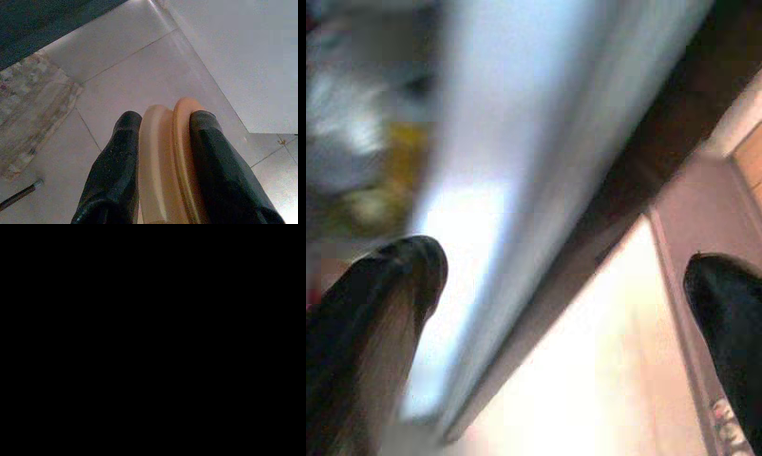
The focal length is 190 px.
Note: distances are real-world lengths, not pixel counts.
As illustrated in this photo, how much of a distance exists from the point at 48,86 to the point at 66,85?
70mm

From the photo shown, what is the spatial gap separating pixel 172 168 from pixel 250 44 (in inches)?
18.31

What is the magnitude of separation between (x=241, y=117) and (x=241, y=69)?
229 mm

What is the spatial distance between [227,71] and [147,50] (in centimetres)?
32.0

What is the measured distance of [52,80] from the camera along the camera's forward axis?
74.5cm

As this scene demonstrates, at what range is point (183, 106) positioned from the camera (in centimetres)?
10.0

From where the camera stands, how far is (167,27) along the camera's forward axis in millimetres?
753

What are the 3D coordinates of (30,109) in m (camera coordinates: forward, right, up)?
(0.735, -0.464, 0.010)

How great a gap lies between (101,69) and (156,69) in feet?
0.708

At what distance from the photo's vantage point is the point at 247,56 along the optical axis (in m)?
0.470

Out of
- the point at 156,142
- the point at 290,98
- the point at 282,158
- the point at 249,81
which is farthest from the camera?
the point at 282,158

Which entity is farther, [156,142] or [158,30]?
[158,30]

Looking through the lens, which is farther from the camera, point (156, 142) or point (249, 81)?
point (249, 81)

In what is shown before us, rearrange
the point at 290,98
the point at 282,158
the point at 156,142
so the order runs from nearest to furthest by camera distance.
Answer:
the point at 156,142 → the point at 290,98 → the point at 282,158

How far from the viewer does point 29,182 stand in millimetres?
709

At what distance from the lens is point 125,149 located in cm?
7.3

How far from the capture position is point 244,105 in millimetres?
623

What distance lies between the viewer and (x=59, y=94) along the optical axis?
2.424 feet

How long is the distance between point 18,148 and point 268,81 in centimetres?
86.0

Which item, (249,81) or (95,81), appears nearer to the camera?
(249,81)

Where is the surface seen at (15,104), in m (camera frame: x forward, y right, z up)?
(0.738, -0.527, 0.030)

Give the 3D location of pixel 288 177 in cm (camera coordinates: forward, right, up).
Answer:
(68.1, 50.1, -23.8)

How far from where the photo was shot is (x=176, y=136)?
0.262ft
